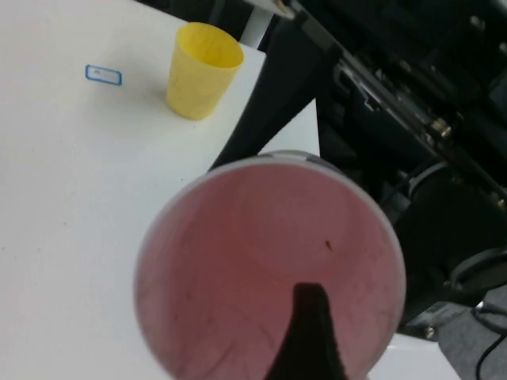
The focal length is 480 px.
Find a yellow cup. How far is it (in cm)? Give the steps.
Location: (208, 55)
Opposite edges: (173, 109), (220, 29)
Size in pixels = √((220 − 173)² + (109 − 29)²) = 93 px
Physical size ≈ 10.1 cm
Depth = focal length × physical size ÷ size in pixels = 480 × 10.1 ÷ 93 = 52.1 cm
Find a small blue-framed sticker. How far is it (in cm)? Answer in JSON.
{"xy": [93, 73], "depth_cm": 54.1}
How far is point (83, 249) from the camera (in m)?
0.38
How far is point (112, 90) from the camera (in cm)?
53.4
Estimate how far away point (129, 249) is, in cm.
39.9
